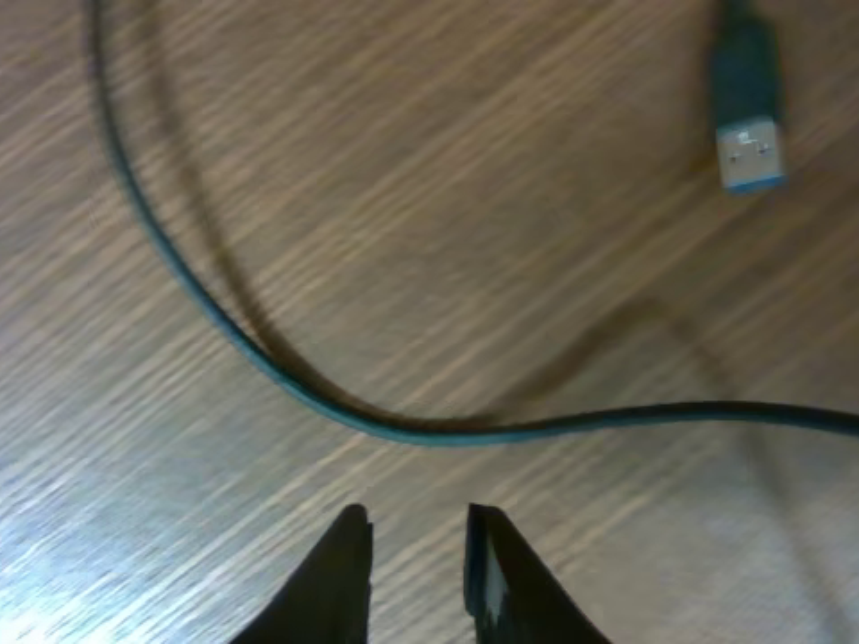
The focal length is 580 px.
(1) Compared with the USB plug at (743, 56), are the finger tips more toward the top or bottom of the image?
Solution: bottom
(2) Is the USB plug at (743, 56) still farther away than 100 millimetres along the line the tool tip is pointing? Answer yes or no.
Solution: no
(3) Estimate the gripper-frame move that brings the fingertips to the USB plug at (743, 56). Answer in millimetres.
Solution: right: 76 millimetres, up: 72 millimetres and forward: 82 millimetres
